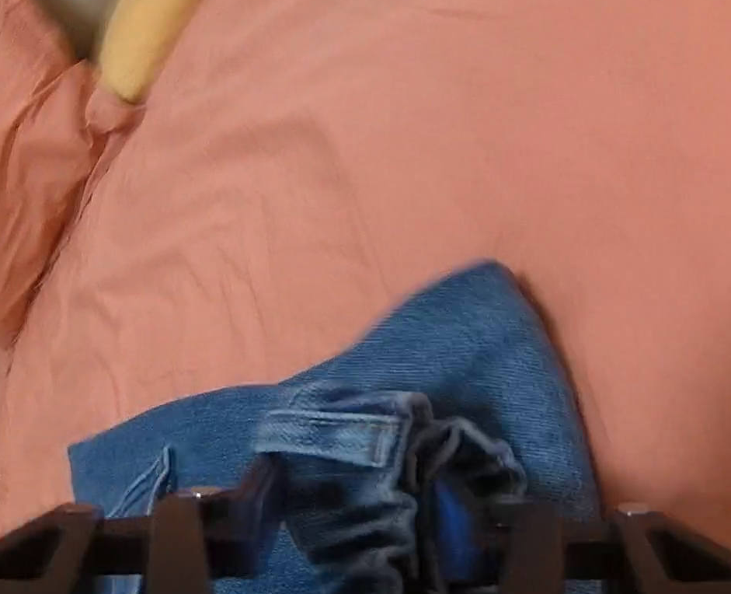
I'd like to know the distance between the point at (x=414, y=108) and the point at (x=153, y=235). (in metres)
0.316 m

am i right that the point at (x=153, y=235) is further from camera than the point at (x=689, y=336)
yes

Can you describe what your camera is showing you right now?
I'm looking down at a crumpled piece of blue denim lying on salmon-pink fabric, with my dark gripper fingers at the bottom of the view. The denim has stitched seams and a gathered, wrinkled part near my gripper. Something yellow, partly out of view, is at the top left.

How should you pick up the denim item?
Pinch a raised fold and lift gently.

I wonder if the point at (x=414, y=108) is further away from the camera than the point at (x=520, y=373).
yes

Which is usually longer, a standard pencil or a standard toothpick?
A standard pencil.

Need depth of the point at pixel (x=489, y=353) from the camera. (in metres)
0.160 m

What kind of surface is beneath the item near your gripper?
A salmon-pink fabric, like a bedsheet.

